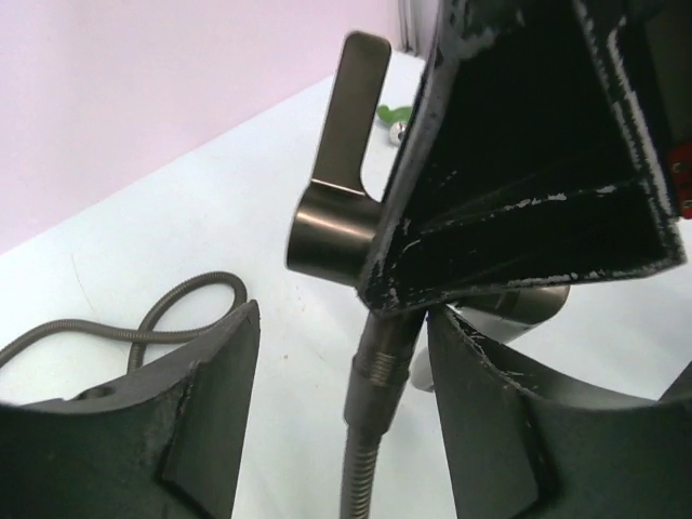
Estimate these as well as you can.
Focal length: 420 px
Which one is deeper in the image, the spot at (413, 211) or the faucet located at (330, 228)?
The faucet located at (330, 228)
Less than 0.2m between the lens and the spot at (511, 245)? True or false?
True
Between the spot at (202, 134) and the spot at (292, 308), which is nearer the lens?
The spot at (292, 308)
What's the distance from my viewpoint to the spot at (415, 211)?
About 0.109m
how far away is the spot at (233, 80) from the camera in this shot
About 0.695m
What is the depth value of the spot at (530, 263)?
About 0.108m
